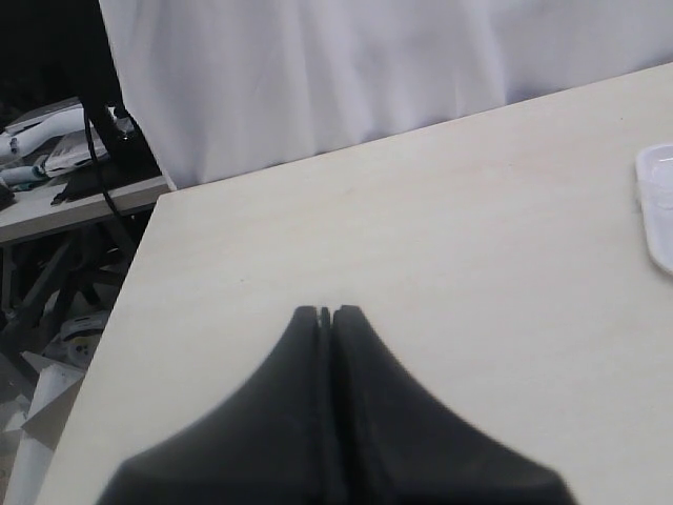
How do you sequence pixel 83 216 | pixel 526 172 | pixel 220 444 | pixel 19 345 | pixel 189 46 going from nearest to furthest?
pixel 220 444, pixel 526 172, pixel 189 46, pixel 83 216, pixel 19 345

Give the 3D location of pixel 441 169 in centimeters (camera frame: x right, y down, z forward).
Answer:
(11.7, -6.5, 56.8)

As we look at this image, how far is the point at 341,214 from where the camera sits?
1.779ft

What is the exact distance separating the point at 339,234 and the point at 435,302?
14.4cm

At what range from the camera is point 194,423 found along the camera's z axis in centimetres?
35.6

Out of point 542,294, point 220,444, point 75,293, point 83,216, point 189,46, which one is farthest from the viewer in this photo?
point 75,293

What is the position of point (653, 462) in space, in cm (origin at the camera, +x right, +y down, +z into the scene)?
(16.2, 11.8, 26.4)

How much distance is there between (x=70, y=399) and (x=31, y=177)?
0.364m

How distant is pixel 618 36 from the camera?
638 millimetres

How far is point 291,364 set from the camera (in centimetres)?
8.7

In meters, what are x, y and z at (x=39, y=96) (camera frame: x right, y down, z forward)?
(-0.771, -0.347, 1.369)

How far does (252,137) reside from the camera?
663 mm

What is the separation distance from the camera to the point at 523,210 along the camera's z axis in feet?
1.539

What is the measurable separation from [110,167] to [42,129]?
37.4 centimetres

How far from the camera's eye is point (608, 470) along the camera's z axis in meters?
0.266

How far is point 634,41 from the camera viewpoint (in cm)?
64.3

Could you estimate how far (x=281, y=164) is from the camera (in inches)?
26.97

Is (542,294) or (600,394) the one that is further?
(542,294)

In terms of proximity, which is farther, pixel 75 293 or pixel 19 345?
pixel 75 293

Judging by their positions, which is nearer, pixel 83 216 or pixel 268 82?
pixel 268 82

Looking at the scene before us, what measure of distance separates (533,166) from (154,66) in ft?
1.437

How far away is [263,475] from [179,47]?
24.28 inches

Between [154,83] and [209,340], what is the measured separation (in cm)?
34.5
